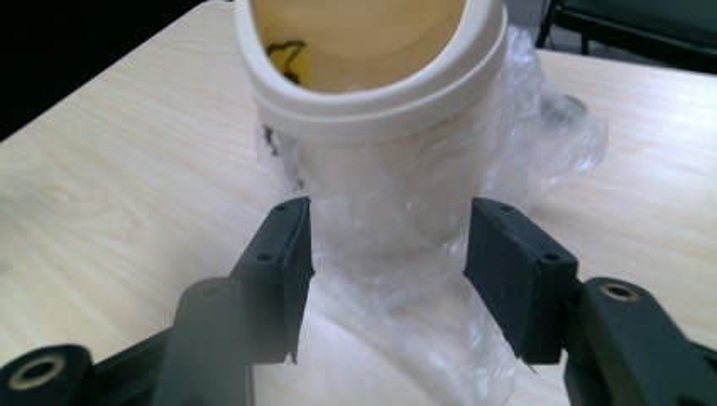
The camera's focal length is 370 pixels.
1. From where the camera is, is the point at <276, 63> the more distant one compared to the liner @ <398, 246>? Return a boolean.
False
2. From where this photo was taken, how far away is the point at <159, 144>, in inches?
15.1 in
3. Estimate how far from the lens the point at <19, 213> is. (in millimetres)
360 mm
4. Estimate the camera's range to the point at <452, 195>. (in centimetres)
19.6 cm
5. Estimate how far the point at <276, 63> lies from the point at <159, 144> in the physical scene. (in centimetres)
27.1 cm
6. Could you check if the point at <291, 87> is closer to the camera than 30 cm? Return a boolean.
True
